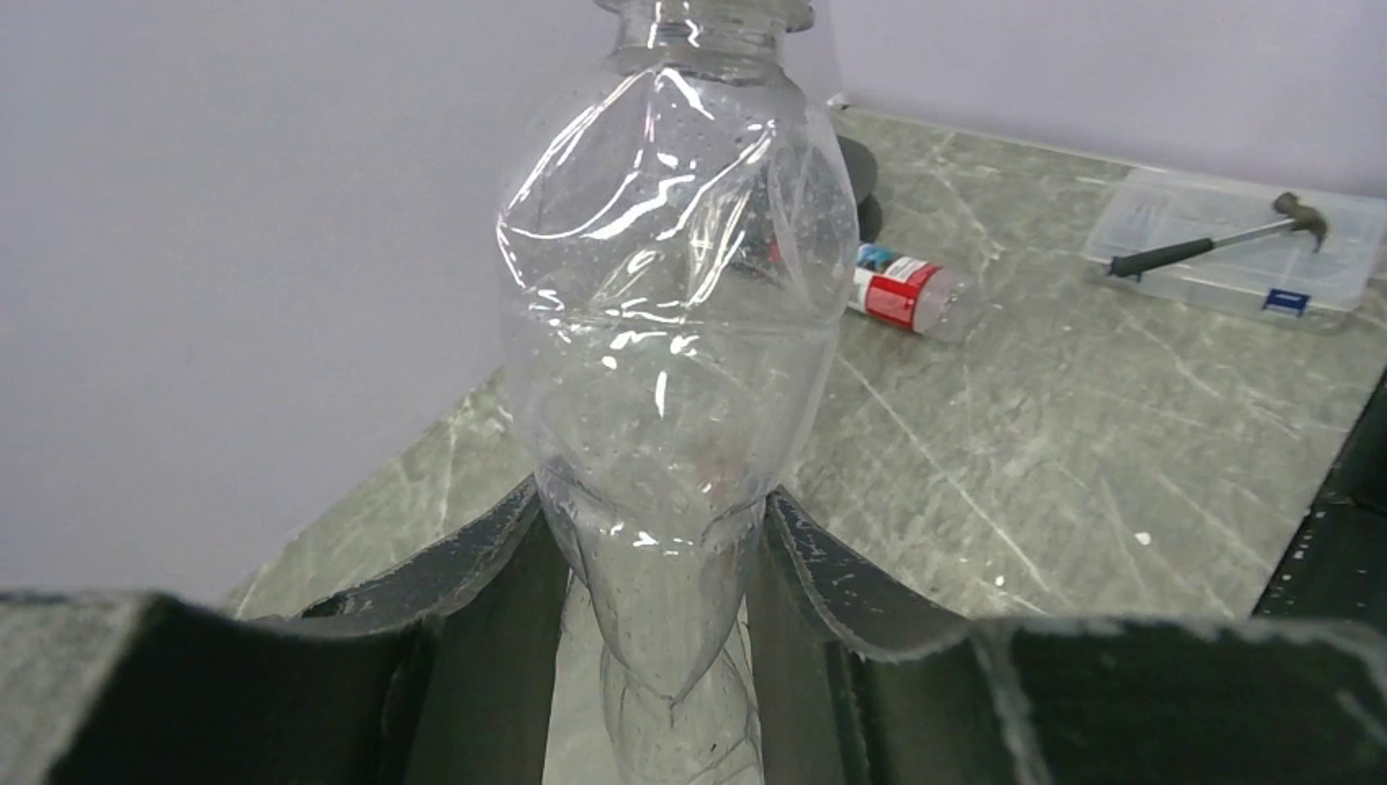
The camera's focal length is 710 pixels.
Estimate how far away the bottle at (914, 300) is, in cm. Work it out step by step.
Physical span ≈ 6.5 cm
Edges: (906, 328), (926, 262)
Span in pixels = sqrt((926 - 906)^2 + (328 - 262)^2) = 69 px
Distance = focal length * physical span / span in pixels = 710 * 6.5 / 69 = 66.9 cm
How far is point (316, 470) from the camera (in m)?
0.730
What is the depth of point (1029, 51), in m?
0.823
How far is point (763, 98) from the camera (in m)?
0.087
